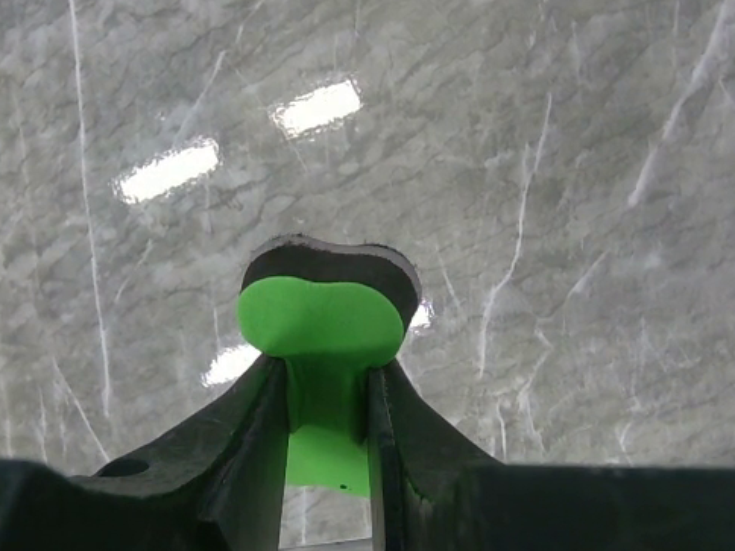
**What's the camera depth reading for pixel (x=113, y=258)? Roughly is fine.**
The camera is 33 cm from pixel (x=113, y=258).

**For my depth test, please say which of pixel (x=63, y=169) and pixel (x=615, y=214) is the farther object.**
It would be pixel (x=63, y=169).

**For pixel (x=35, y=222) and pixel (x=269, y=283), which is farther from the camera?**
pixel (x=35, y=222)

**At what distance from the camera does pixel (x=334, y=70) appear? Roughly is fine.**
It's about 27 cm away.

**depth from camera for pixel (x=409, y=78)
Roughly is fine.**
It's 26 cm away.

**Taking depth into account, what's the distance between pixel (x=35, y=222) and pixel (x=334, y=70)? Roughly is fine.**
It comes to 20 cm.

